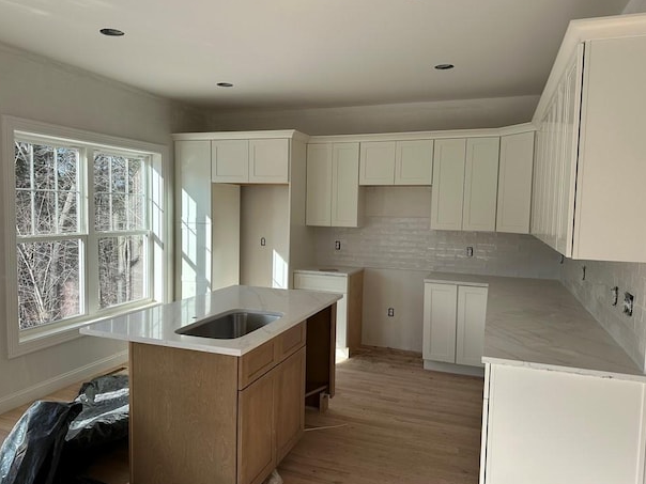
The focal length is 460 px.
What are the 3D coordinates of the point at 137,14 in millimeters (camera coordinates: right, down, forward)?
(-1105, -1356, 2732)

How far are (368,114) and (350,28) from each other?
232 cm

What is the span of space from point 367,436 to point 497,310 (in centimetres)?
125

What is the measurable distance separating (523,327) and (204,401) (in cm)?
182

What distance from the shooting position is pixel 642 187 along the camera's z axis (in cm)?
187

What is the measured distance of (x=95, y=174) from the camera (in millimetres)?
4263

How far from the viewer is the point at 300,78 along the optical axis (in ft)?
13.3

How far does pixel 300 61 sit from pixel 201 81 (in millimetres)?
1158

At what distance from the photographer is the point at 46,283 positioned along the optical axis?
3.83 metres

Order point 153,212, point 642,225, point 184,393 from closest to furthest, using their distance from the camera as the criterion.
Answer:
point 642,225 < point 184,393 < point 153,212

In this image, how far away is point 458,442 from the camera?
314 centimetres

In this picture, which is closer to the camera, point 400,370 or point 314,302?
point 314,302

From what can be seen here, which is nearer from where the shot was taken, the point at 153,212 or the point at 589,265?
the point at 589,265

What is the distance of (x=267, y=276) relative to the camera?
17.8ft

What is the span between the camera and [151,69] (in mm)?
3857

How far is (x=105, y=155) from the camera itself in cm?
438

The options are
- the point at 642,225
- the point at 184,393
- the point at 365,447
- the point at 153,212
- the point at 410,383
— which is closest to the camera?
the point at 642,225

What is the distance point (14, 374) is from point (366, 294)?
3.41 m

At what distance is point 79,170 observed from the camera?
13.4 ft

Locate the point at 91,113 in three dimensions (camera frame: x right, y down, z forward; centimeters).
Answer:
(-205, -114, 406)

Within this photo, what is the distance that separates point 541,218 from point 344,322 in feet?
7.50

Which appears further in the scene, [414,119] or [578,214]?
[414,119]

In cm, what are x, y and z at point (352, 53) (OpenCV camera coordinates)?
(21, -138, 337)
